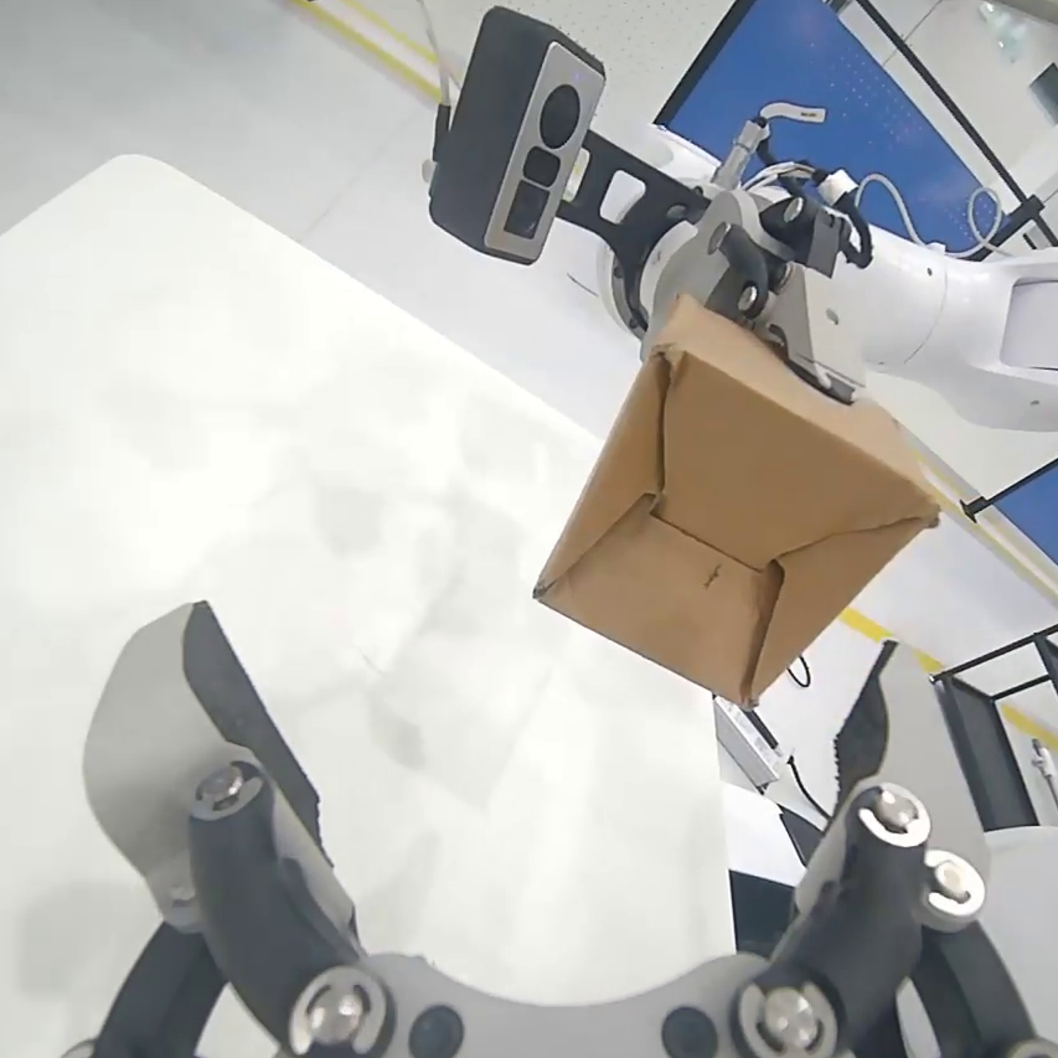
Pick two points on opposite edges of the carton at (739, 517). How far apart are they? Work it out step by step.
True size: about 7.8 cm
Edge pixels: (604, 445), (867, 585)
Size in pixels = sqrt((867 - 604)^2 + (585 - 445)^2) = 298 px
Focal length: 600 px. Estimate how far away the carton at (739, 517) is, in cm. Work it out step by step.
Depth = focal length * true size / size in pixels = 600 * 7.8 / 298 = 15.7 cm
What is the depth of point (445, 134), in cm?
19.1
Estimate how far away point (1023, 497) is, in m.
3.557
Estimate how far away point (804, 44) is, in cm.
205.2
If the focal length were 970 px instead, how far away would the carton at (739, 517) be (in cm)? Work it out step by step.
Depth = focal length * true size / size in pixels = 970 * 7.8 / 298 = 25.4 cm
